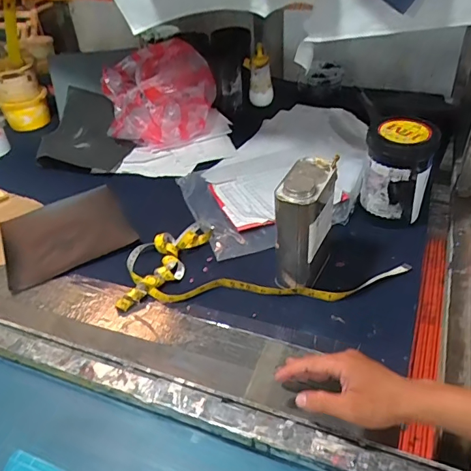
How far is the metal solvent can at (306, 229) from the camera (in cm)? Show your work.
Edge pixels: (309, 157), (294, 288)
Actual span ≈ 19.7 cm
Span in the image = √((309 - 294)² + (288 - 157)²) = 132 px
Focal length ≈ 440 px
Distance = focal length · actual span / span in the image = 440 · 19.7 / 132 = 65.7 cm
